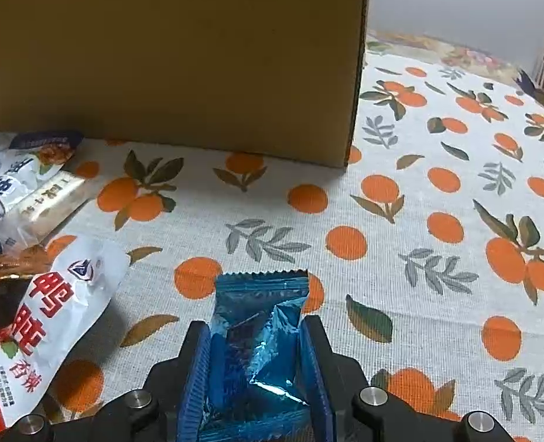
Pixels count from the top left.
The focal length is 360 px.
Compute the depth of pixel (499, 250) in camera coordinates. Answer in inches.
6.0in
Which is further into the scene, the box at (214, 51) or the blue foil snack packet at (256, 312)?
The box
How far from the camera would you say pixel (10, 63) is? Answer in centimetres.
18.1cm
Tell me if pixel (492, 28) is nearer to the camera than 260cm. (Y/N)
Y
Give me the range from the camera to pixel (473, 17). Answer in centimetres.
155.5cm
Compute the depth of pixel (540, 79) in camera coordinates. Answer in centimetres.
156.7cm
